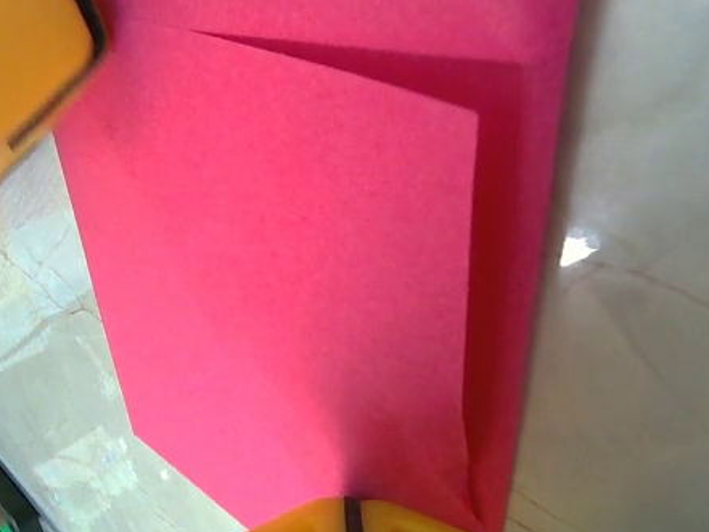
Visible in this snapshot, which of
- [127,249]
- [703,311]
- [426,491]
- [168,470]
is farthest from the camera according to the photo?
[168,470]

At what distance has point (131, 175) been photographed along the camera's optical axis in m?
0.101

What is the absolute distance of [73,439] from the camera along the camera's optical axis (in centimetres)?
19.0

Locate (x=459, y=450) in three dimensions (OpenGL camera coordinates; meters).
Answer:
(0.012, -0.022, -0.073)

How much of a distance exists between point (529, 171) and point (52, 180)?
0.329ft

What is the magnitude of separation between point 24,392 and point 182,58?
17.0 cm

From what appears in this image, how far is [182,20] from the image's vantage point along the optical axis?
0.254 feet

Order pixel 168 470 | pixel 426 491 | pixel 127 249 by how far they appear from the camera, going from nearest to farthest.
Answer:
1. pixel 426 491
2. pixel 127 249
3. pixel 168 470

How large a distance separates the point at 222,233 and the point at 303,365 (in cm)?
2.2

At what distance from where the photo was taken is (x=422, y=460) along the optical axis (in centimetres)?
7.9

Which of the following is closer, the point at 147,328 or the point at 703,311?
the point at 703,311

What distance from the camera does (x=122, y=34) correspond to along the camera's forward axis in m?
0.085

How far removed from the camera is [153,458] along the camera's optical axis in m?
0.146

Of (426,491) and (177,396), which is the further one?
(177,396)

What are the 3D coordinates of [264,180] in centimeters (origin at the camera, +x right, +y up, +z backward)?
(-1.1, 1.1, -7.9)

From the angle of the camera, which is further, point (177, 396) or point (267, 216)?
point (177, 396)

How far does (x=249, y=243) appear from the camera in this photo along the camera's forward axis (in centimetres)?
8.6

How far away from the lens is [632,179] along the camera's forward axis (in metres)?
0.047

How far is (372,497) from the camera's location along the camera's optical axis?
0.090m

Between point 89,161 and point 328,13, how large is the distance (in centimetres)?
6.2

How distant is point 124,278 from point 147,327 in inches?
0.39

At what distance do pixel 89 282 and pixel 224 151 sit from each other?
0.062m

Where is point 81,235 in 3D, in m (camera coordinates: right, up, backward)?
(-0.053, 0.006, -0.123)
